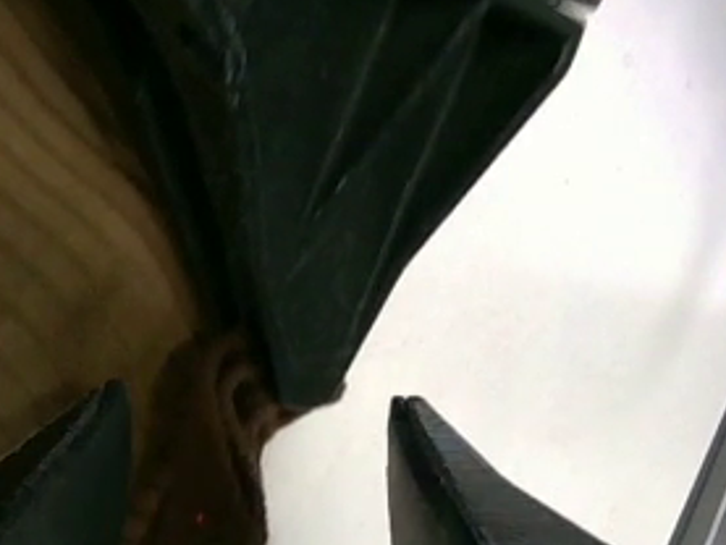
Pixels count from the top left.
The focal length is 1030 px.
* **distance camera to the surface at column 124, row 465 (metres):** 0.143
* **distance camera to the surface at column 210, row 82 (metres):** 0.131
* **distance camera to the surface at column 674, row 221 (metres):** 0.353
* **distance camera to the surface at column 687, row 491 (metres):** 0.334
